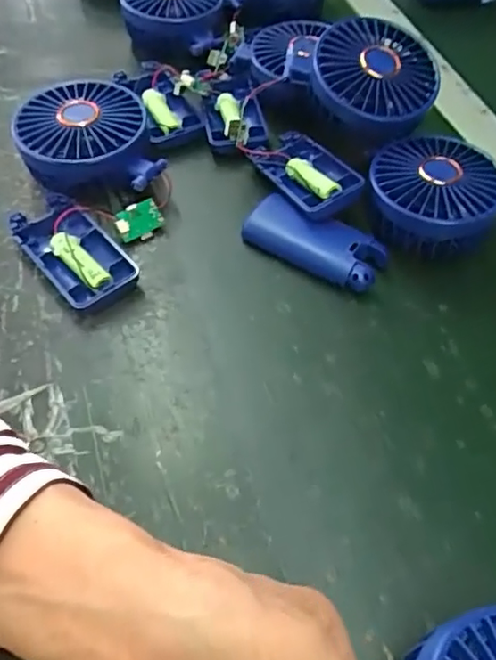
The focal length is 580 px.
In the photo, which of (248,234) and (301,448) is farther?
(248,234)

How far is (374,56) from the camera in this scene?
37.9 centimetres

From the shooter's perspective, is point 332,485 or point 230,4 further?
point 230,4

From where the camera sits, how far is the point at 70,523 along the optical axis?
8.33 inches

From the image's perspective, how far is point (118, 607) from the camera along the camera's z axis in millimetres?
191

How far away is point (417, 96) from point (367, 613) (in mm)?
323

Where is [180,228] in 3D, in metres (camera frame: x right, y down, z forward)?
(-0.047, -0.071, 0.403)

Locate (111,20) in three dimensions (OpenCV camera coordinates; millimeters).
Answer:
(-129, -294, 544)

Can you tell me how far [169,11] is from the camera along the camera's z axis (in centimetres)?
47.8

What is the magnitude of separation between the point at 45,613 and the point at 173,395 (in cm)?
14.2

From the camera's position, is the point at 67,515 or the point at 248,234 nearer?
the point at 67,515

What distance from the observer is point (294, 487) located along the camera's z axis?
29.7cm

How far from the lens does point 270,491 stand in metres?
0.297

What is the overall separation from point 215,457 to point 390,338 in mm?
130

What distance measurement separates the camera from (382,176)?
14.58 inches

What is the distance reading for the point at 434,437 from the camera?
0.312 metres

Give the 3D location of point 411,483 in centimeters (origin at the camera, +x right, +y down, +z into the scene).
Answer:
(8.6, 8.0, 30.1)

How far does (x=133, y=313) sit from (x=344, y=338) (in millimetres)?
131

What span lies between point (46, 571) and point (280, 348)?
0.604ft

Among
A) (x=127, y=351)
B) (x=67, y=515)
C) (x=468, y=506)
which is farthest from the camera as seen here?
(x=127, y=351)

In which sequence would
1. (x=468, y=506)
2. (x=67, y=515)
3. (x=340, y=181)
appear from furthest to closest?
1. (x=340, y=181)
2. (x=468, y=506)
3. (x=67, y=515)

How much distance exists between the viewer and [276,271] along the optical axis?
1.252ft

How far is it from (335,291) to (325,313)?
0.016m
